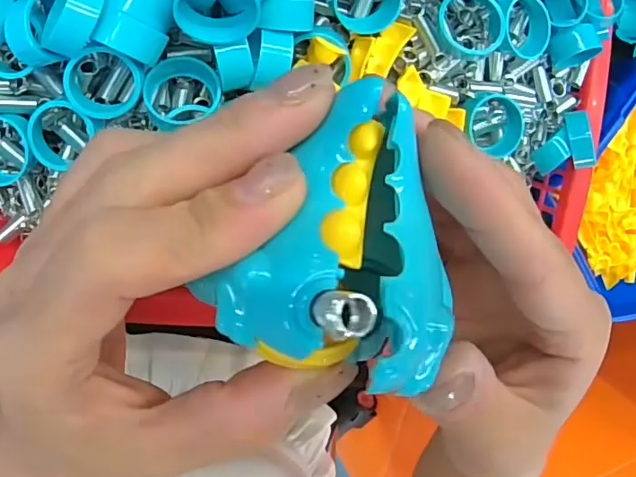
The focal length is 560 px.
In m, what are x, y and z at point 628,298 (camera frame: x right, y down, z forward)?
(0.206, 0.034, 0.320)

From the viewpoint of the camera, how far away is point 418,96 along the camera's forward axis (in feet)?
0.663

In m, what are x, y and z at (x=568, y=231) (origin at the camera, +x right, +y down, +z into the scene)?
(0.124, -0.005, 0.252)

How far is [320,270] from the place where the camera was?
4.12 inches

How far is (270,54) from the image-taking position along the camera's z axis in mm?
171

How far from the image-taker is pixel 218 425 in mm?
124

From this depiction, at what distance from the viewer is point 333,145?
114 millimetres

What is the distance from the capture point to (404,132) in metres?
0.110

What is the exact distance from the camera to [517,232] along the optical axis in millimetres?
120

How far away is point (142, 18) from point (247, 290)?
0.097m

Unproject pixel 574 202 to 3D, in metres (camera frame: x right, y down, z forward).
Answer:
(0.128, -0.019, 0.252)

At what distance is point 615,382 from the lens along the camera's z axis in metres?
0.995

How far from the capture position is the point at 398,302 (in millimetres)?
102
